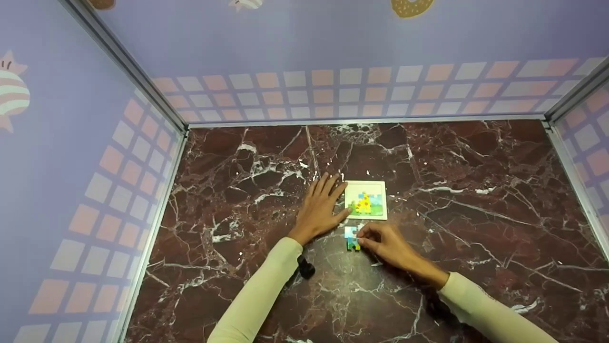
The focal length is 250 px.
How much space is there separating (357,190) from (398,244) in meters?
0.198

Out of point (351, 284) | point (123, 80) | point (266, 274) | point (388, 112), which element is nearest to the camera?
point (266, 274)

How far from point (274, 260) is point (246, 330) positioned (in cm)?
13.9

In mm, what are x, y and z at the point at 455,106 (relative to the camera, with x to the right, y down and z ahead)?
(462, -216, 774)

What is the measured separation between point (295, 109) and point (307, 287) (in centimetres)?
53.1

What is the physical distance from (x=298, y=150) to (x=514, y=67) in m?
0.611

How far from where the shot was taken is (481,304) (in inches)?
17.72

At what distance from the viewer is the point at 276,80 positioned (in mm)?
714

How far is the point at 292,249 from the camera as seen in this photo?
0.568 m

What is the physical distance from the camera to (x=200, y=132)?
2.775ft

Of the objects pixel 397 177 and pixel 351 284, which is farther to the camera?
pixel 397 177

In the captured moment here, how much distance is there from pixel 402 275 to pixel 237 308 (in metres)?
0.380

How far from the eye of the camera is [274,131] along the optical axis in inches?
32.15

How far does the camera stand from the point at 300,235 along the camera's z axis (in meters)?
0.602

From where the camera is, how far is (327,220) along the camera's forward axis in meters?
0.626

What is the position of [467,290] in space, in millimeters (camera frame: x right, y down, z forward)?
(298, 211, 463)

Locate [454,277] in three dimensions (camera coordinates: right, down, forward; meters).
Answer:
(0.284, 0.194, 0.479)

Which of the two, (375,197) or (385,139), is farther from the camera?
(385,139)

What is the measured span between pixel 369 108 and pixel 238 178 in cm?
46.3

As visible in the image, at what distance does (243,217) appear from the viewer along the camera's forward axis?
0.691 metres

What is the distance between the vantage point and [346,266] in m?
0.610

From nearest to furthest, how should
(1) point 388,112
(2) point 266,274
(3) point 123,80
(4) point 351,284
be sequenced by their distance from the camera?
(2) point 266,274
(4) point 351,284
(3) point 123,80
(1) point 388,112
